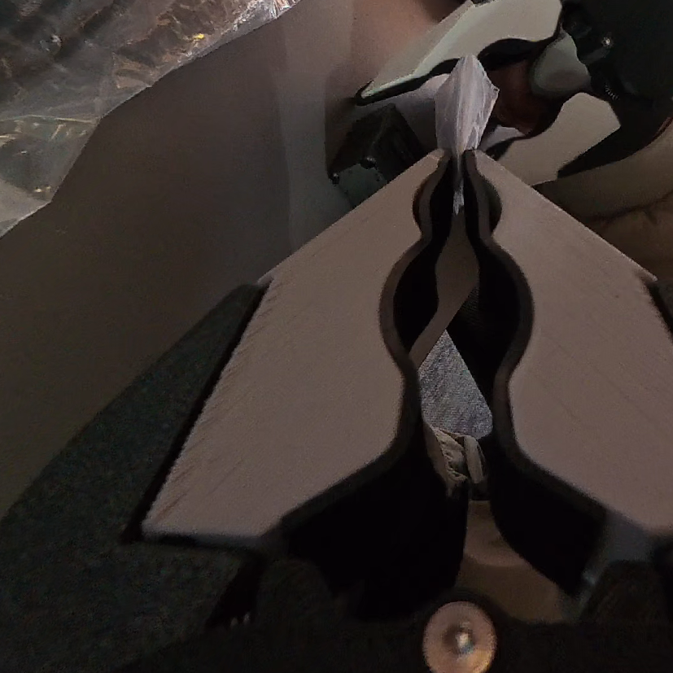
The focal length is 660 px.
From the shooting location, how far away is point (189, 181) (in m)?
0.18

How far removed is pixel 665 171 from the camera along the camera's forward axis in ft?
1.04

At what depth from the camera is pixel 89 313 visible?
0.506 feet

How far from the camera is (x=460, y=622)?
0.06 metres

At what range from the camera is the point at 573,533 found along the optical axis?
7.0 centimetres

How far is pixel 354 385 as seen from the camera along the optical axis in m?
0.08

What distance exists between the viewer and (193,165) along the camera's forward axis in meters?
0.18

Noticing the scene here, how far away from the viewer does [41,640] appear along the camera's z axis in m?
0.07

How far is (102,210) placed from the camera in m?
0.16
